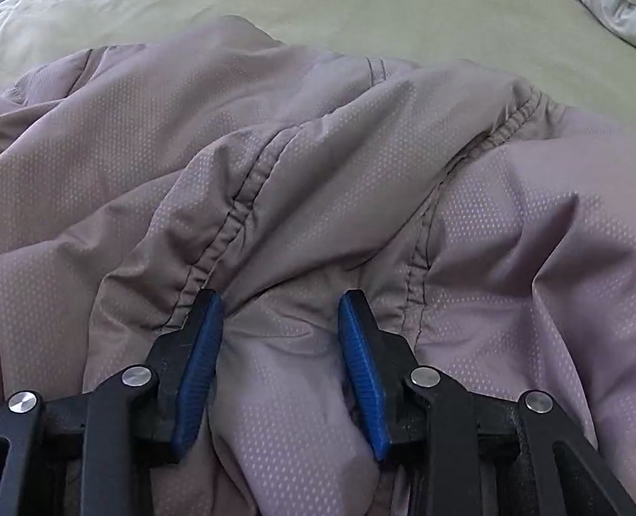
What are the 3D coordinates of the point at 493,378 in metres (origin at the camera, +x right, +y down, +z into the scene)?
(0.047, 0.033, 0.095)

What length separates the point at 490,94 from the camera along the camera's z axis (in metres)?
0.131

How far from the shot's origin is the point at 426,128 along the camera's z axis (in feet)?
0.387

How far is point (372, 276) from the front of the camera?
0.117 metres

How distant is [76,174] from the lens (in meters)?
0.107

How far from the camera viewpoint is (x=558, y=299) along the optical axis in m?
0.099

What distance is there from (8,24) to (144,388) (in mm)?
462

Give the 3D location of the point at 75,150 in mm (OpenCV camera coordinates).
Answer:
(-80, -34, 109)

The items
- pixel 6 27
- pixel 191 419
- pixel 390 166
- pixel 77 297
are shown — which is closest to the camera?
pixel 191 419

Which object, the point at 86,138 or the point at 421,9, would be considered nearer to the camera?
the point at 86,138

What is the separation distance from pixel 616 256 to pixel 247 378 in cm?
10.5

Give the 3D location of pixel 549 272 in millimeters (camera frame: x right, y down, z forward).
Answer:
(67, 6, 100)

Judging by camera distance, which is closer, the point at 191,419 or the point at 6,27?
the point at 191,419

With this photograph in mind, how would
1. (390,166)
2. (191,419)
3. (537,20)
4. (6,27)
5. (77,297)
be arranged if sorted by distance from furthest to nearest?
1. (537,20)
2. (6,27)
3. (390,166)
4. (77,297)
5. (191,419)

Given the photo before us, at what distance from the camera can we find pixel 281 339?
10.5 cm

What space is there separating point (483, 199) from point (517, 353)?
0.047 meters

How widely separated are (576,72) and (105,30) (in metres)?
0.482

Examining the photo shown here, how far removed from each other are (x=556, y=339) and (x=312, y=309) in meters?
0.070

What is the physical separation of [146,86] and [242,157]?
0.189ft

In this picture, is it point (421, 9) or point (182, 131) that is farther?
point (421, 9)

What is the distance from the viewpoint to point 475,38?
0.326 metres

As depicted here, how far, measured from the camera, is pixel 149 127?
121 millimetres

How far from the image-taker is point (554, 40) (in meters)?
0.375
